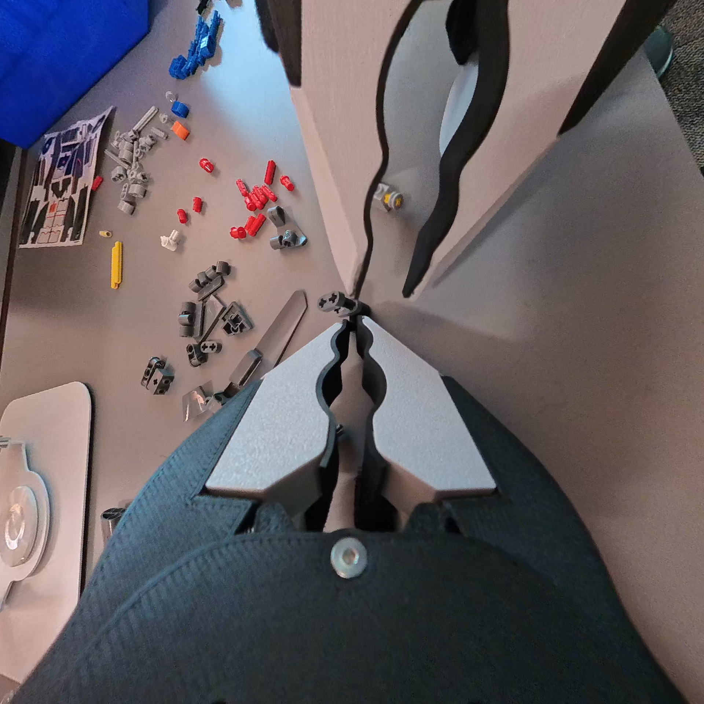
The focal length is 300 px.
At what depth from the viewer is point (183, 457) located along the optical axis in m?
0.070

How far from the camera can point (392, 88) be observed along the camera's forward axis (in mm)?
169

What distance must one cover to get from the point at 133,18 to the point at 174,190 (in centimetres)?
20.6

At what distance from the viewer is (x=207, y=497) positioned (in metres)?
0.062

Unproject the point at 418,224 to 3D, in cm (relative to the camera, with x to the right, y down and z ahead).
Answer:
(3.4, -6.5, 15.0)

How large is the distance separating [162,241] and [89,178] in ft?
0.556

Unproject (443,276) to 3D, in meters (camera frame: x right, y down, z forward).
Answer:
(0.044, -0.036, 0.141)

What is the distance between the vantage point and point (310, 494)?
71 mm

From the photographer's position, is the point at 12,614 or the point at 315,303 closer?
the point at 315,303

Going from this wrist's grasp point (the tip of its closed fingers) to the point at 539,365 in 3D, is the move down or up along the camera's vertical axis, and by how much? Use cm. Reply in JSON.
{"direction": "down", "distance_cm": 2.1}

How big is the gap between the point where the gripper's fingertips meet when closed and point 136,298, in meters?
0.203

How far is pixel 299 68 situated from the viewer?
6.7cm

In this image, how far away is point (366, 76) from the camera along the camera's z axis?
0.068 m

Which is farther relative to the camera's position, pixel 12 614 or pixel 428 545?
pixel 12 614

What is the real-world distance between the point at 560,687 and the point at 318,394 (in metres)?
0.069

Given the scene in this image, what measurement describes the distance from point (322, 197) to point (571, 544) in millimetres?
103

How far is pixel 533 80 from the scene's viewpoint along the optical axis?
69mm

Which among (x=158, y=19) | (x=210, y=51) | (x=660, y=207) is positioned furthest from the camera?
(x=158, y=19)

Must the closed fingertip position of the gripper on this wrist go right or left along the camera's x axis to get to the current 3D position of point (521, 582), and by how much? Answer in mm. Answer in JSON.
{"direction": "right", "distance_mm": 26}

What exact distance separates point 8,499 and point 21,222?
1.098ft

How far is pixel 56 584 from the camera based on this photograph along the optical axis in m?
0.227

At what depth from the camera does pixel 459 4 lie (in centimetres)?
7.3

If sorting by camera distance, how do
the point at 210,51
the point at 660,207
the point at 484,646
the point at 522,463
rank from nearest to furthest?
the point at 484,646
the point at 522,463
the point at 660,207
the point at 210,51

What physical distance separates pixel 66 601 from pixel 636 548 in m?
0.350

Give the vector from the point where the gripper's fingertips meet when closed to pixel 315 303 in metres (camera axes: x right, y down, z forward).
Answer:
(-0.021, -0.012, 0.018)

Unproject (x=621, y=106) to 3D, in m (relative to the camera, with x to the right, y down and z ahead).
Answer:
(0.110, -0.100, 0.120)
